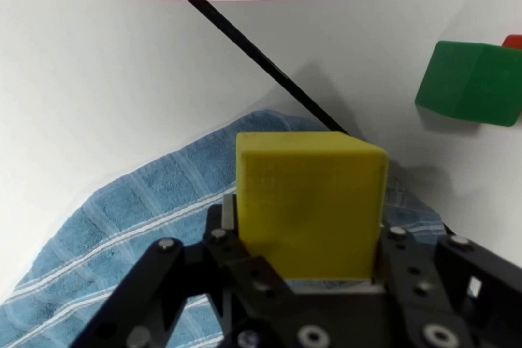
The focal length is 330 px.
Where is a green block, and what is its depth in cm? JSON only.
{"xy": [474, 82], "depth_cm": 22.2}
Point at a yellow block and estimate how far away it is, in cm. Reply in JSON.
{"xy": [312, 208], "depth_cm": 12.1}
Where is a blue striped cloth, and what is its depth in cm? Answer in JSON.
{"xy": [126, 231], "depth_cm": 32.8}
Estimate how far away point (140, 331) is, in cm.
8.1
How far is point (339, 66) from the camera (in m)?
0.27
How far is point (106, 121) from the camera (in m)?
0.29
